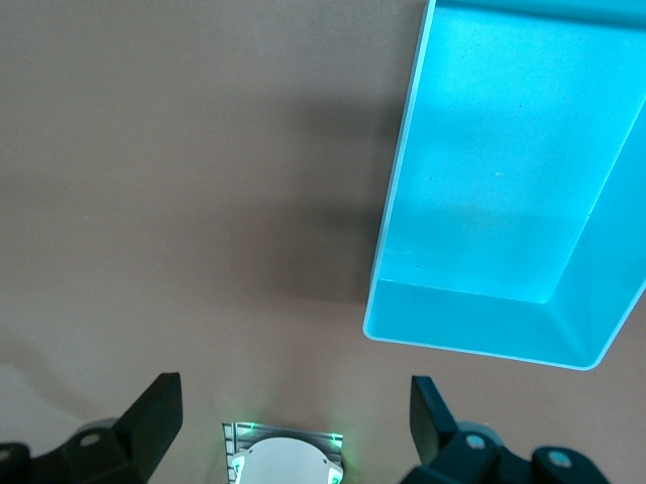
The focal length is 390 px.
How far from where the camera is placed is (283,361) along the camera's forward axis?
1.832 ft

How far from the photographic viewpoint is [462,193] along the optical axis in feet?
1.396

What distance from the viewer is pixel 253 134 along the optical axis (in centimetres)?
41.4

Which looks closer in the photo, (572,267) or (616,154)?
(616,154)

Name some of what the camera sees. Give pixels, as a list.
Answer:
- blue box [396, 212]

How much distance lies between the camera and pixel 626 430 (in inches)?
22.26

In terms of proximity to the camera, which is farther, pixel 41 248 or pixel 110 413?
pixel 110 413

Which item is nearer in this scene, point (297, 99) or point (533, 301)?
point (297, 99)

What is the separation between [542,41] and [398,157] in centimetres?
18.0

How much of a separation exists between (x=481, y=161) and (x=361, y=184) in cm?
12.8

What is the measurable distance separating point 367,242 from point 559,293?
0.236m

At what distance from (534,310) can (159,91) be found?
1.606ft

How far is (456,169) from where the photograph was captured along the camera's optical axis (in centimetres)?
41.4

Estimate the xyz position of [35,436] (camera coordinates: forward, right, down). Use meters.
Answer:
(0.689, -0.515, 0.343)

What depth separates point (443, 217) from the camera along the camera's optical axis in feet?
1.444

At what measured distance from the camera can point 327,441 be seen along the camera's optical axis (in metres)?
0.632

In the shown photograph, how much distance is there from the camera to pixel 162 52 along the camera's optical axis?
1.260 ft

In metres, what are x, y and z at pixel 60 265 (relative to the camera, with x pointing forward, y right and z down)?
(0.514, -0.352, 0.029)
